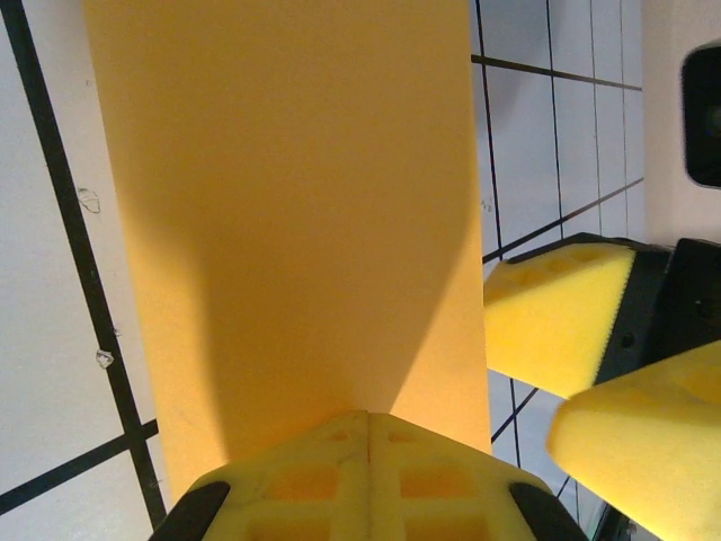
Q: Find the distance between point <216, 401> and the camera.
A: Roughly 8.9cm from the viewpoint.
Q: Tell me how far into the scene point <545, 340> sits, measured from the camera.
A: Roughly 14.4cm from the viewpoint.
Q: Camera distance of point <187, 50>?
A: Around 7.8cm.
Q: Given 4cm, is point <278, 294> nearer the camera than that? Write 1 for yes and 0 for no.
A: 0
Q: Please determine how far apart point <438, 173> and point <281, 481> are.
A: 7.5cm
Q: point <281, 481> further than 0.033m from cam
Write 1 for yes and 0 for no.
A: 1
